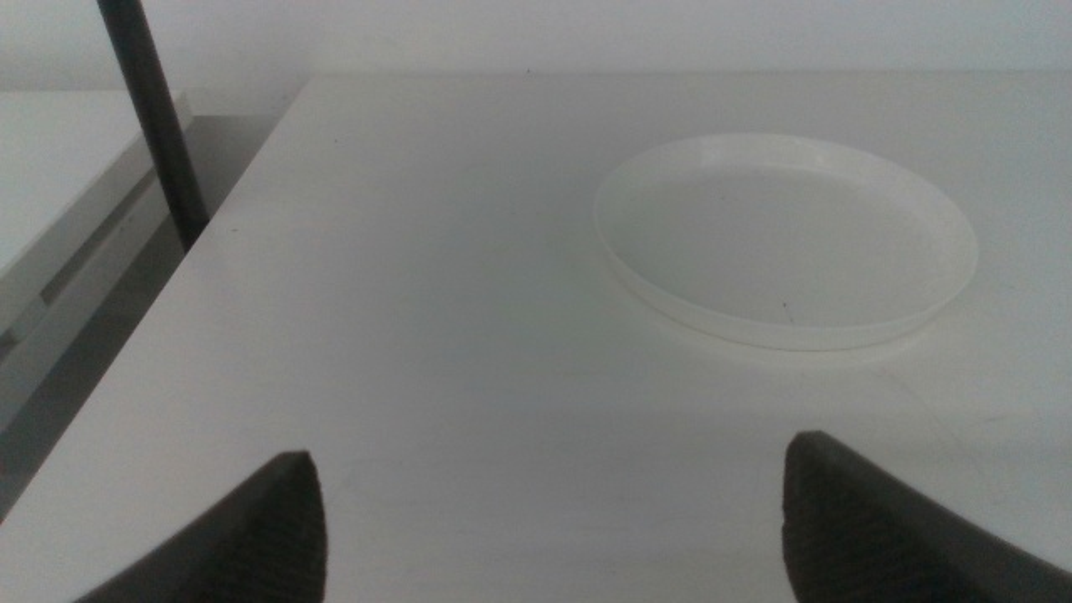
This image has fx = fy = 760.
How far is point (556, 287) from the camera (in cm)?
37.1
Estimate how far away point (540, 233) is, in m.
0.41
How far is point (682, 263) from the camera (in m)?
0.38
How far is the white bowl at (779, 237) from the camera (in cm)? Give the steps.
Real size ≈ 18.1 cm
Edges: (595, 215), (973, 269)
Size in pixels = √((973 - 595)² + (269 - 215)²) = 382 px
Distance = focal length × real size / size in pixels = 760 × 18.1 / 382 = 36.0 cm
